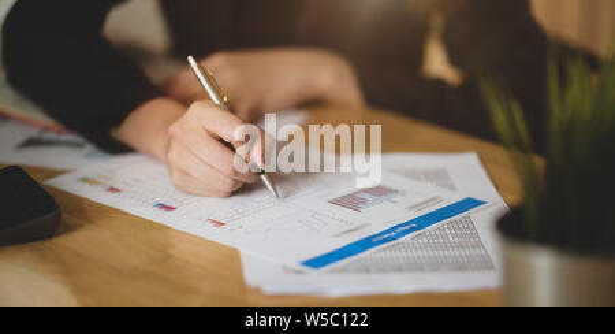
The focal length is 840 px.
**What's the end-to-end length of the silver pen at (224, 106)? Reply in plain English.**
close to 137 millimetres

**Depth estimate for the silver pen at (224, 106), please. Reply in plain English.**
Roughly 697 millimetres from the viewpoint.

**Which sits closer to the camera, the stack of papers at (417, 252) or the pen clip, in this frame? Reply in plain English.**
Should be the stack of papers.

**How far is the white paper document at (269, 221) from where the picture was taken? Reply in plain English.**
It's roughly 649 millimetres from the lens.

**To grasp the pen clip, what opening width is needed? Reply in plain English.**
Maybe 4 millimetres.

